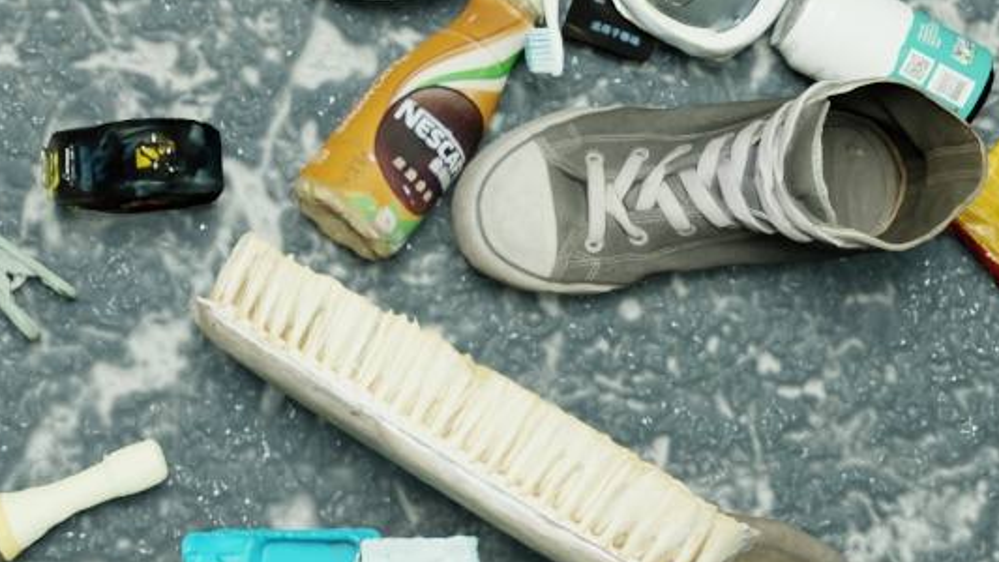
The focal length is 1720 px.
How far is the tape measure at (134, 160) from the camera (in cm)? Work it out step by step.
Edge pixels: (45, 169), (221, 162)
Real size across the view ≈ 8.3 cm
Size in pixels = √((221 - 45)² + (169 - 162)²) = 176 px
Depth = focal length × real size / size in pixels = 1720 × 8.3 / 176 = 81.1 cm
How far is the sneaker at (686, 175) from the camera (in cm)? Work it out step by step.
Edge pixels: (452, 215), (987, 158)
Real size across the view ≈ 24.9 cm
Size in pixels = √((987 - 452)² + (215 - 158)²) = 538 px
Depth = focal length × real size / size in pixels = 1720 × 24.9 / 538 = 79.6 cm
